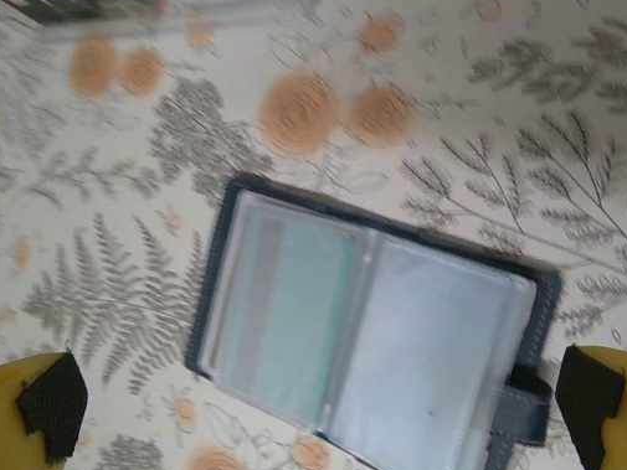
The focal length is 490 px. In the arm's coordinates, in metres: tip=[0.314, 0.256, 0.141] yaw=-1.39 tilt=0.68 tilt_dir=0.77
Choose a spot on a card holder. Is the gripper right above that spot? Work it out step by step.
Card holder: pixel (378, 334)
Where the gripper would land: (436, 302)
Gap right in the image ~ -0.026 m
Gap up in the image ~ -0.014 m
Image right, in the arm's axes = (cos(yaw), sin(yaw)) = (cos(-1.39), sin(-1.39)) = (0.180, -0.984)
Image up, in the arm's axes = (-sin(yaw), cos(yaw)) = (0.984, 0.180)
Move = gap right * image right + gap up * image up = -0.026 * (0.180, -0.984) + (-0.014) * (0.984, 0.180) = (-0.018, 0.023) m
Goal = tip + move = (0.314, 0.256) + (-0.018, 0.023) = (0.296, 0.279) m
Distance to move = sqrt((-0.018)**2 + 0.023**2) = 0.029 m
Lined up (within 0.02 m)? 0.029 >= 0.02, so no
